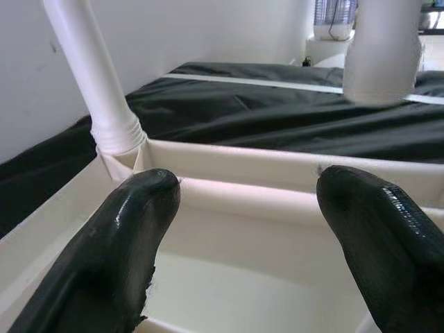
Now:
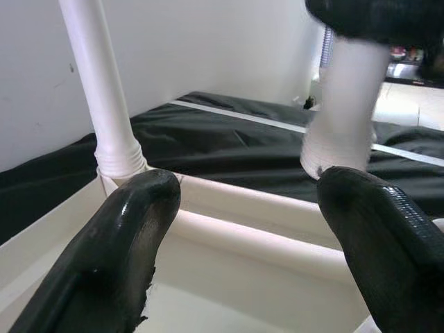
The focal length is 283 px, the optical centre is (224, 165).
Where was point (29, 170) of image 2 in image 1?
[28, 159]
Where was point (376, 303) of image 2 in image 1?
on the gripper
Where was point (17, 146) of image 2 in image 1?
[11, 135]
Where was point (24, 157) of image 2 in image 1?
[20, 146]
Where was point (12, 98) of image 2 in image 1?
out of view
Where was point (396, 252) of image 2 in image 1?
on the gripper
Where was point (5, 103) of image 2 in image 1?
out of view
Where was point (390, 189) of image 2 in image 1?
on the gripper
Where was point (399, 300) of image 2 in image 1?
on the gripper
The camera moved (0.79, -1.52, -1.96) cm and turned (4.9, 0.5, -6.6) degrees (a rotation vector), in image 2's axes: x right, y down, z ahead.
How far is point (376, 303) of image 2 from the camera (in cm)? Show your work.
Same point in image 1: it moves with the camera, so can't triangulate
Depth: about 7.0 cm
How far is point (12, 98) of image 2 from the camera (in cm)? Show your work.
Same point in image 1: out of view, so can't triangulate
Depth: about 41.4 cm
